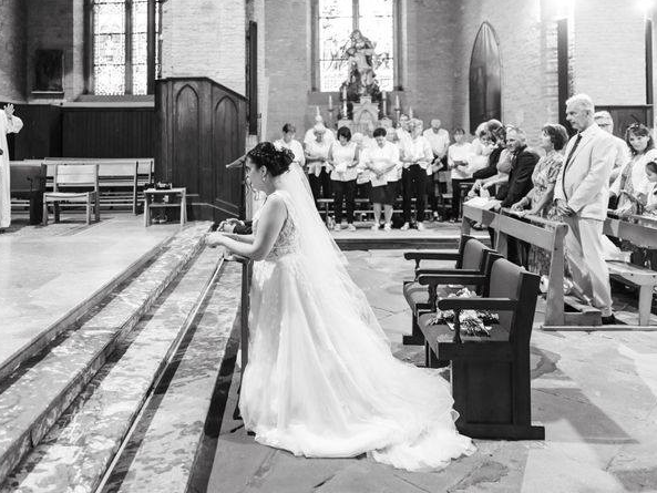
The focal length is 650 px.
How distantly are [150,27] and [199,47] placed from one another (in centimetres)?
252

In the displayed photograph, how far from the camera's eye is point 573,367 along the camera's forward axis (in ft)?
12.8

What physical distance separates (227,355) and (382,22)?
44.6 ft

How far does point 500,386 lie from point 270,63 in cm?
1358

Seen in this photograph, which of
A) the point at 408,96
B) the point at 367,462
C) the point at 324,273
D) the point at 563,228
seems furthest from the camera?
the point at 408,96

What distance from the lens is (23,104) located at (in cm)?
1353

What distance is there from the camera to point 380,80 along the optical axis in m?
15.9

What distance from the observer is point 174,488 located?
2.22 metres

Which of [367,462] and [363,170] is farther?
[363,170]

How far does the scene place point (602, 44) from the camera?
1053 centimetres

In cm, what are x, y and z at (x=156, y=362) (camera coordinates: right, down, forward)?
(-88, 60, 332)

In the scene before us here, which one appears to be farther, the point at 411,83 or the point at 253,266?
the point at 411,83

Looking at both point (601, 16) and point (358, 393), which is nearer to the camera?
point (358, 393)

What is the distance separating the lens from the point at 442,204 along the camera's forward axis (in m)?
11.4

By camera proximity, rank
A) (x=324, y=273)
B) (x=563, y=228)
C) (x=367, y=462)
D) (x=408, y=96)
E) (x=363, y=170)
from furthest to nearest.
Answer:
(x=408, y=96) → (x=363, y=170) → (x=563, y=228) → (x=324, y=273) → (x=367, y=462)

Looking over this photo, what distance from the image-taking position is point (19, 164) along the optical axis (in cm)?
892

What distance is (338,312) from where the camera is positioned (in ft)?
10.1

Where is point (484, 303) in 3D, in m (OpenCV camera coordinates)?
(0.68, 0.25, 2.83)

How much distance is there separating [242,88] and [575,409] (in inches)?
311

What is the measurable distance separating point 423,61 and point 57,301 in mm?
13336

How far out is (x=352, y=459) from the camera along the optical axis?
2613 mm

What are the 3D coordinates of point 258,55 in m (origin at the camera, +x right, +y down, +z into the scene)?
(-1.32, -3.60, 12.27)

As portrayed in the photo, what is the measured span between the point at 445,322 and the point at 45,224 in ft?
22.4
